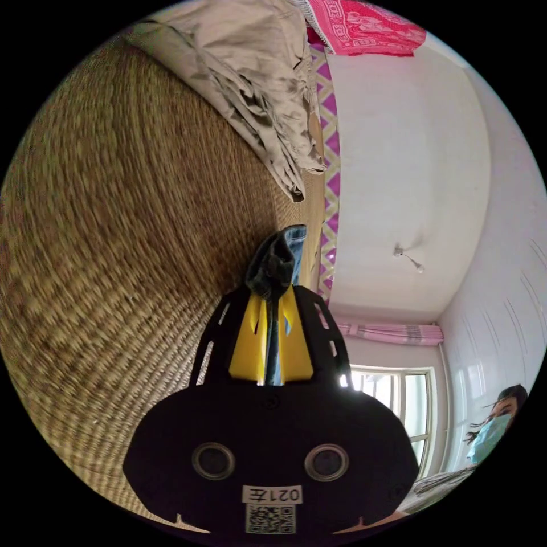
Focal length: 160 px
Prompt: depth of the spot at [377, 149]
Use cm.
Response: About 102.2 cm

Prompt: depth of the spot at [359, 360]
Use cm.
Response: About 193.5 cm

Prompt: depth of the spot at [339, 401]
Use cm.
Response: About 4.5 cm

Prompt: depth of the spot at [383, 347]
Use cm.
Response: About 198.8 cm

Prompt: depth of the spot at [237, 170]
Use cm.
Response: About 13.6 cm

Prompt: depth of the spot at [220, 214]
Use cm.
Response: About 12.4 cm

